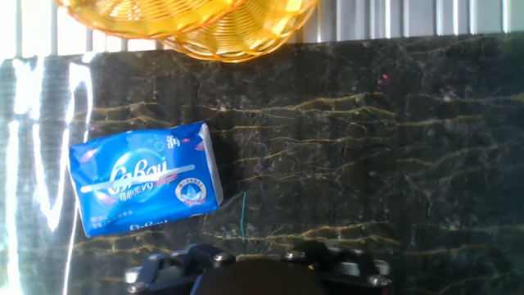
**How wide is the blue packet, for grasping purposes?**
Around 9.9 cm, I'd say.

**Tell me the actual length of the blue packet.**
Best guess, 14.3 cm.

